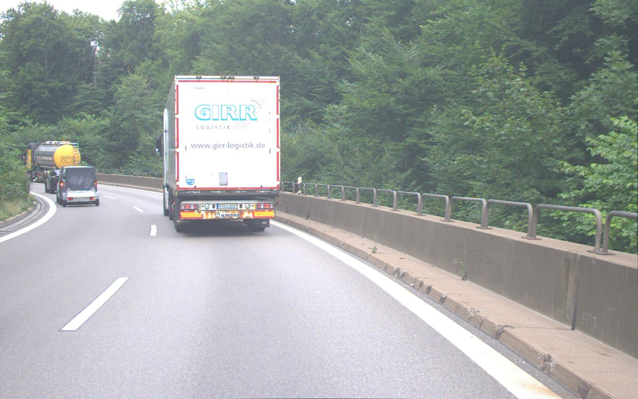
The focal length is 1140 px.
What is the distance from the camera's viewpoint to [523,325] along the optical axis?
1074 centimetres

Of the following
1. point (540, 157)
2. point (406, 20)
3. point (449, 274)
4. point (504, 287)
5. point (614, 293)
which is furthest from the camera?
point (406, 20)

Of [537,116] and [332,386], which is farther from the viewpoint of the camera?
[537,116]

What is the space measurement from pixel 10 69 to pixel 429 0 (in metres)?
21.6

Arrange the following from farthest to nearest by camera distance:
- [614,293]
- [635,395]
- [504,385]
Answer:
[614,293] → [504,385] → [635,395]

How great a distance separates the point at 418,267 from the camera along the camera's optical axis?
1721cm

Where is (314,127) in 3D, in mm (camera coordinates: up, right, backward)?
(4319, -122, -72773)

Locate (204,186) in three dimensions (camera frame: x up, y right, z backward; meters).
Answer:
(0.20, -2.66, -26.88)

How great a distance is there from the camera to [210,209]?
2714cm

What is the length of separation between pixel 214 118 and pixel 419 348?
17.4 meters

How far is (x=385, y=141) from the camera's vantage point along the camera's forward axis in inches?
2266

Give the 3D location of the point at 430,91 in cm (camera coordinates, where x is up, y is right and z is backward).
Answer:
(603, 663, -6632)

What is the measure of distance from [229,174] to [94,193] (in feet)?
88.6

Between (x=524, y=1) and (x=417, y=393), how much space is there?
31.9 metres

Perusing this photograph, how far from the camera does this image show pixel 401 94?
196 feet

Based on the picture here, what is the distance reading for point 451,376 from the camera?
8.67 meters

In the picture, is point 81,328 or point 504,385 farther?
point 81,328

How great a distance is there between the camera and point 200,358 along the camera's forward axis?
9.60 meters

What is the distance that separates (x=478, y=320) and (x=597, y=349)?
2526 millimetres

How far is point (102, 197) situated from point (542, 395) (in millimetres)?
46011

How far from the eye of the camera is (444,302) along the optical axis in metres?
13.6

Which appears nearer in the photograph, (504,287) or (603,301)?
(603,301)

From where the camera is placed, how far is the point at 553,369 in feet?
28.5
